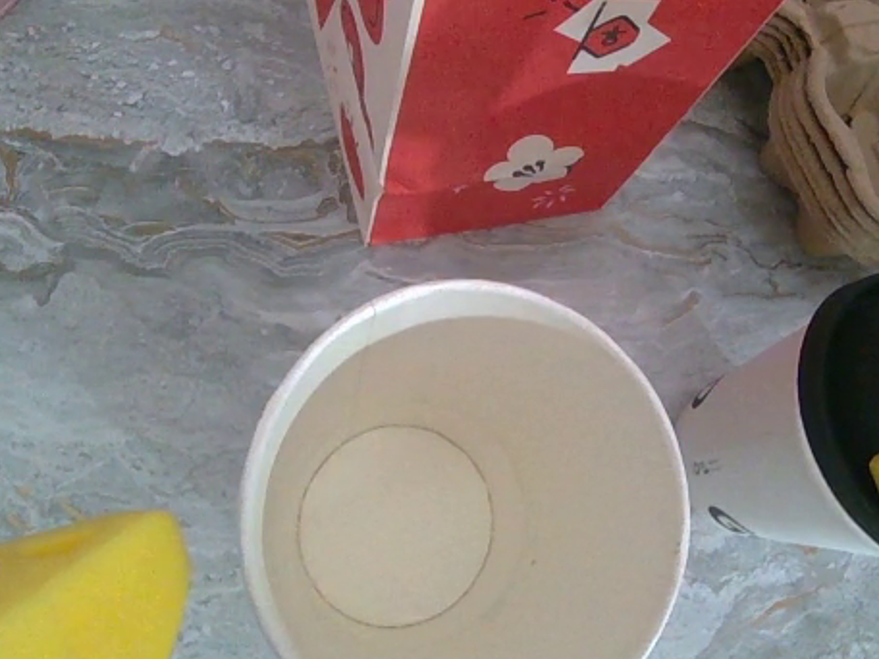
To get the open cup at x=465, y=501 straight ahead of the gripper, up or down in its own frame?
down
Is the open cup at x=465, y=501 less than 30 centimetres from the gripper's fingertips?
yes
